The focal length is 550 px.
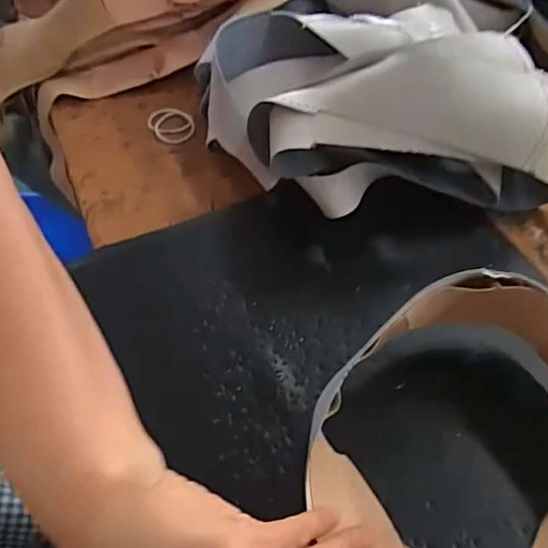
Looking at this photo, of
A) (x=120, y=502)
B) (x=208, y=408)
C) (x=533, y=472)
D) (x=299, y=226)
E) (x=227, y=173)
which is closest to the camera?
(x=120, y=502)

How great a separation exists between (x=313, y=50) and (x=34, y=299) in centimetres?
30.6

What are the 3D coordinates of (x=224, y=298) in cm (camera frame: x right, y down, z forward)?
(-3.4, 1.9, 40.3)

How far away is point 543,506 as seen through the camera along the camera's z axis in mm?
288

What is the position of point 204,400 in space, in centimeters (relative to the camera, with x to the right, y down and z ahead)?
(-4.4, 8.3, 35.7)

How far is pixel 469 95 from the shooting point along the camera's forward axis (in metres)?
0.36

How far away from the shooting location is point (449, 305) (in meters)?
0.33

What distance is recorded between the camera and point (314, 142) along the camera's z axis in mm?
386

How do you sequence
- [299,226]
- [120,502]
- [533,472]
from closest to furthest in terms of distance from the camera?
[120,502] < [533,472] < [299,226]

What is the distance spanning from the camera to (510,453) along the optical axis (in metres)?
0.31

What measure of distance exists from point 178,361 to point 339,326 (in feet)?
0.37

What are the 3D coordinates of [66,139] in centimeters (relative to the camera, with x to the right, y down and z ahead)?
(-19.2, -12.5, 55.8)

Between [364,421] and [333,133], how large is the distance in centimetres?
19.6

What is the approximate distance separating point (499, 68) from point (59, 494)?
0.36 m

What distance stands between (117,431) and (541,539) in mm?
227

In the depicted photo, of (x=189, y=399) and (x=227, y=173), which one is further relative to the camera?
(x=227, y=173)

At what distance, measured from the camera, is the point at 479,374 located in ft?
1.13

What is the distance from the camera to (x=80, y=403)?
0.26 meters

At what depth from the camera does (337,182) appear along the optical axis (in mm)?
427

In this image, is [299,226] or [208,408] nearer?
[208,408]

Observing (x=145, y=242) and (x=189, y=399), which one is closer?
(x=189, y=399)

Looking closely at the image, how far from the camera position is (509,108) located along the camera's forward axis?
36.4 centimetres

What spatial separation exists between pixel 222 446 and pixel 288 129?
217mm
